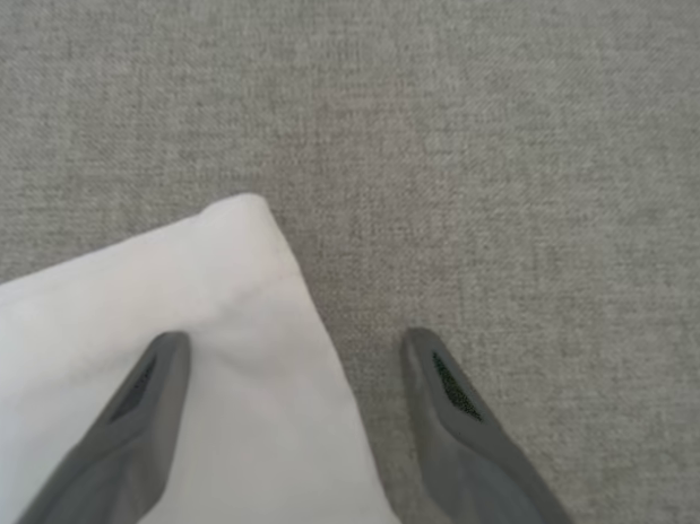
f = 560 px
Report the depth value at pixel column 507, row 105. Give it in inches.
4.2 in or so.

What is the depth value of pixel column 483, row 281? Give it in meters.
0.096 m, roughly.

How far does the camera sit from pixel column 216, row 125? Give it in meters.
Depth: 0.104 m.

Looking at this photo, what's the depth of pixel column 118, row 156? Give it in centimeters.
Estimated at 10.1 cm.

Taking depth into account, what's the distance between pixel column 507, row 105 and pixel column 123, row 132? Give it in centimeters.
Approximately 7.0 cm.

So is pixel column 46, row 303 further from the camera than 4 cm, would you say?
yep

